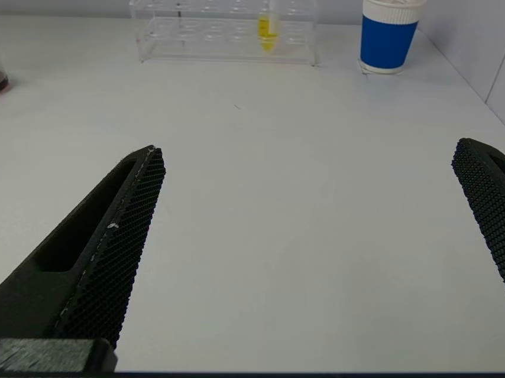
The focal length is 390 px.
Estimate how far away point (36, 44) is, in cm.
55.3
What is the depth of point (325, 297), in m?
0.243
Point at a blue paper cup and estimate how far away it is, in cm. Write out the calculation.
Position in the image: (390, 18)
Edges: (362, 28), (414, 32)
Span in pixels = sqrt((414 - 362)^2 + (32 - 28)^2) = 52 px
Real span ≈ 6.3 cm
Depth = focal length * real span / span in pixels = 390 * 6.3 / 52 = 47.2 cm
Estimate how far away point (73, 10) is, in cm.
65.8
